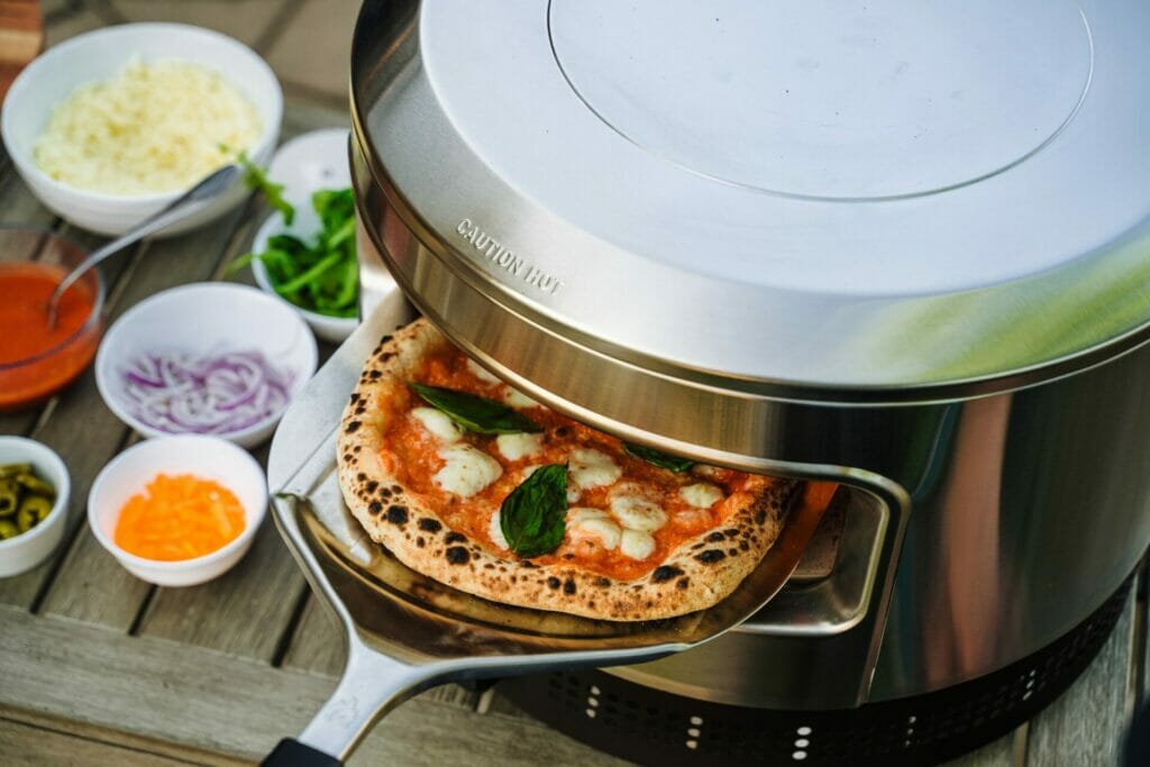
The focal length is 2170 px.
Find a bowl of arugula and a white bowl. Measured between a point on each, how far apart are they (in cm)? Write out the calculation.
Bowl of arugula: pixel (309, 233), depth: about 160.1 cm
White bowl: pixel (206, 336), depth: about 151.3 cm
Difference across the image: about 9.9 cm
Depth difference = 160.1 - 151.3 = 8.8 cm
Straight-line distance = sqrt(difference across the image^2 + depth difference^2) = sqrt(9.9^2 + 8.8^2) = 13.2 cm
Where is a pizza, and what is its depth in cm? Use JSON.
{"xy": [537, 495], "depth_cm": 117.8}
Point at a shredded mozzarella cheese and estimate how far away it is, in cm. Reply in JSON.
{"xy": [147, 129], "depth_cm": 162.3}
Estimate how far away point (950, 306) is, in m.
1.060
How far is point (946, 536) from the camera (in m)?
1.122
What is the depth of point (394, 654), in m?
1.109
